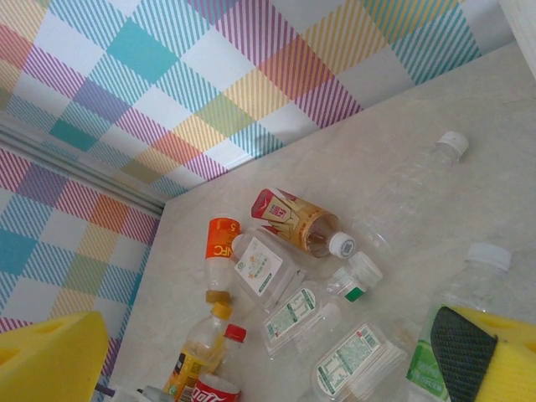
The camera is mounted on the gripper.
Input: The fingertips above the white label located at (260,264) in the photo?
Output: No
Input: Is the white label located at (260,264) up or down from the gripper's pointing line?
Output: Down
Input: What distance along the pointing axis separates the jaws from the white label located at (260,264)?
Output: 32.4 centimeters
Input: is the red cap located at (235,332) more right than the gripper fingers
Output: No
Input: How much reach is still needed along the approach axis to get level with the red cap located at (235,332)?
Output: 27.0 centimeters
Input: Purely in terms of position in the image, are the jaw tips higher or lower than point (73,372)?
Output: Higher
